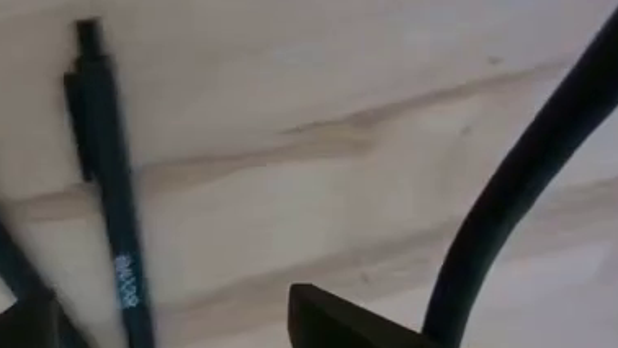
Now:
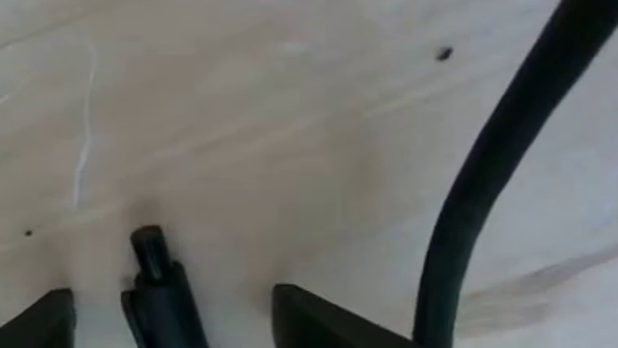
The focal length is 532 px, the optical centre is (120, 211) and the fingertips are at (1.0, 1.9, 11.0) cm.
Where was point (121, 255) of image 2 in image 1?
[66, 39]
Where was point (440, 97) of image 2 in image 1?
out of view
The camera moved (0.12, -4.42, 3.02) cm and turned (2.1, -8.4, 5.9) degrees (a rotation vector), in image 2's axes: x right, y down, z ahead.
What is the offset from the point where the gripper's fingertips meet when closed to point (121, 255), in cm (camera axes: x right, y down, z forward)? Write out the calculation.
In image 1: (66, 39)
Lens distortion: small
With the camera's turn undone = (66, 39) rotated by (-2.1, 8.4, -5.9) degrees = (128, 64)
Parallax in y = 64 − 255 = -191 px
Pixels from centre = 64 − 211 = -147 px
Depth = (focal length × move down − pixels from centre × move ahead) / parallax = (532 × (-4.42) − (-147) × 3.02) / (-191) = (-2351.44 − (-443.94)) / (-191) = -1907.5 / (-191) = 10.0 cm
Right of the camera = (x − centre x) × depth / focal length = (121 − 120) × 10.0 / 532 = 0.0 cm
Down from the camera = (y − centre y) × depth / focal length = (255 − 211) × 10.0 / 532 = 0.8 cm
Offset = (right, down, depth) − fingertips = (0.0, 0.8, 10.0) − (1.0, 1.9, 11.0) = (-1.0, -1.1, -1.0) cm
Is that point where the fingertips would close? maybe
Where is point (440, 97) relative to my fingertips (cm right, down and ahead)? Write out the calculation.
In image 1: out of view, so can't triangulate
Depth by eye ≈ 9.4 cm
Right of the camera = (x − centre x) × depth / focal length = (440 − 120) × 9.4 / 532 = 5.7 cm
Down from the camera = (y − centre y) × depth / focal length = (97 − 211) × 9.4 / 532 = -2.0 cm
Offset = (right, down, depth) − fingertips = (5.7, -2.0, 9.4) − (1.0, 1.9, 11.0) = (4.7, -3.9, -1.6) cm
Is that point where the fingertips would close? no
